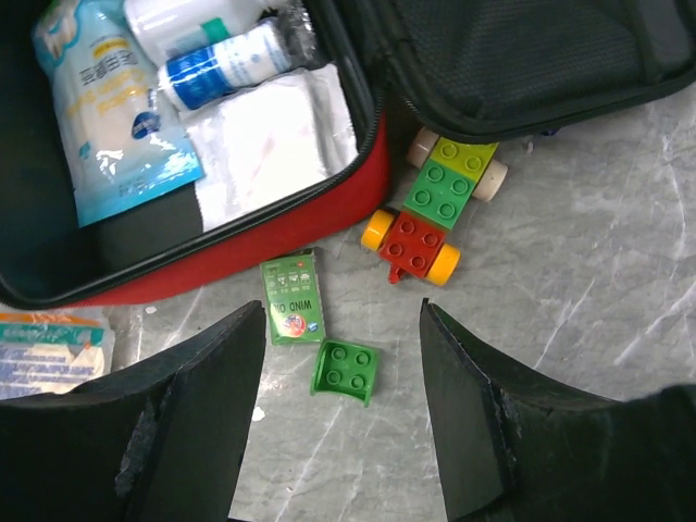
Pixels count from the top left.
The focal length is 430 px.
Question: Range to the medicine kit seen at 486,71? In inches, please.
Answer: 8.1

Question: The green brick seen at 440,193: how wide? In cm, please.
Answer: 3.2

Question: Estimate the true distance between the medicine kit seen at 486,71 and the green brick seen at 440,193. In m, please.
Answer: 0.072

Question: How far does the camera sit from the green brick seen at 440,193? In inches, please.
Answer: 10.0

